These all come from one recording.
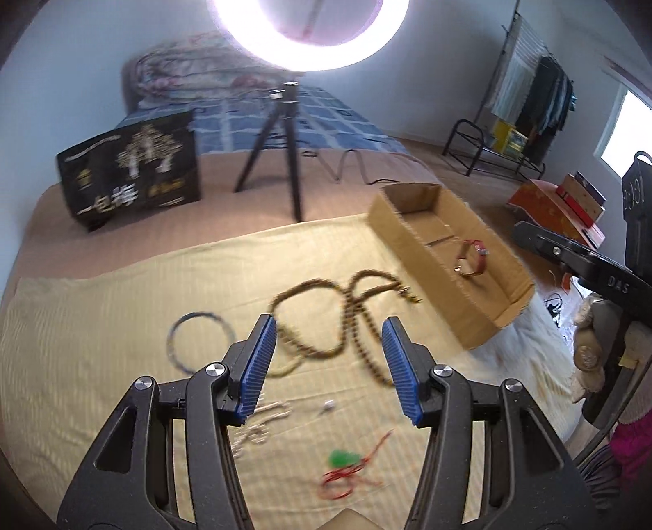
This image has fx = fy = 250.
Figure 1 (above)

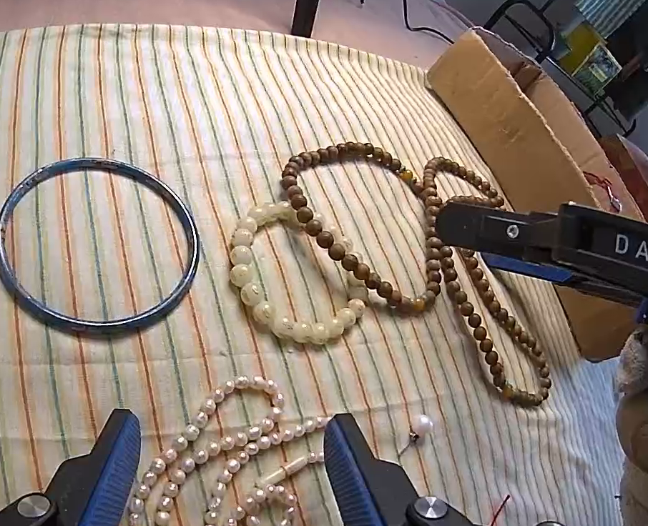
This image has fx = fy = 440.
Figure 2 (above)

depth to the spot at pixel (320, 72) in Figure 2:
260 mm
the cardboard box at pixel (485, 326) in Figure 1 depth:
236 mm
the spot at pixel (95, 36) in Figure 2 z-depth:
180 mm
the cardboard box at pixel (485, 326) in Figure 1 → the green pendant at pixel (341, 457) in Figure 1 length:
202 mm
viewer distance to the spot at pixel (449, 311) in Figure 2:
206 mm
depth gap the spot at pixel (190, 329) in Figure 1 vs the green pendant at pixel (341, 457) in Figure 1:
52 mm
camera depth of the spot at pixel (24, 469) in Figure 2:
87 mm
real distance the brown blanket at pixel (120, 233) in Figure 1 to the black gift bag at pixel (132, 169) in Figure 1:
96 mm
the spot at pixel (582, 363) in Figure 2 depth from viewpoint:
272 mm
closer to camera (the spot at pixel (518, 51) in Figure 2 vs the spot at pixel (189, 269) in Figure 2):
the spot at pixel (189, 269) in Figure 2
